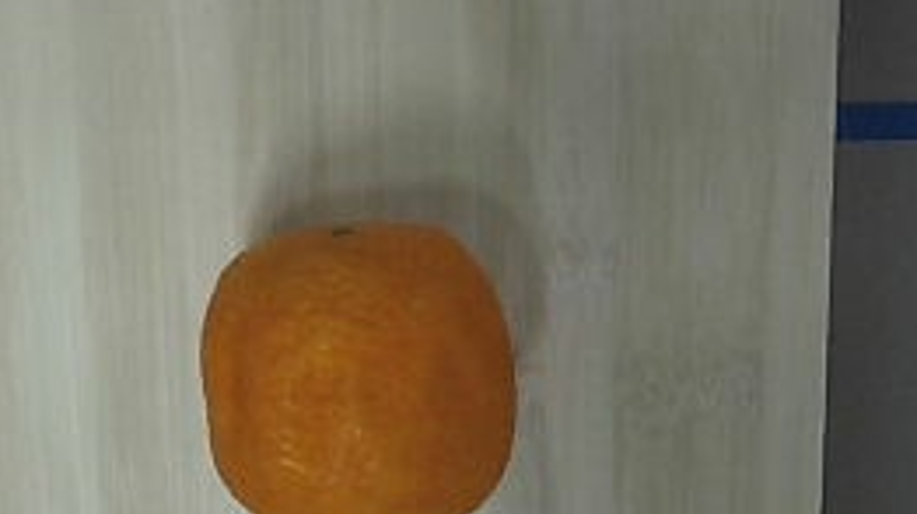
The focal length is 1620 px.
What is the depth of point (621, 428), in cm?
41.6
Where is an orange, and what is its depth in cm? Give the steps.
Pixel: (355, 358)
Edges: (208, 399), (514, 365)
Apparent size = √((514 − 208)² + (399 − 365)²) = 308 px
Physical size ≈ 6.8 cm
Depth = focal length × physical size ÷ apparent size = 1620 × 6.8 ÷ 308 = 35.8 cm
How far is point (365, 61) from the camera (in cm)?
39.3
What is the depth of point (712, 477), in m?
0.421
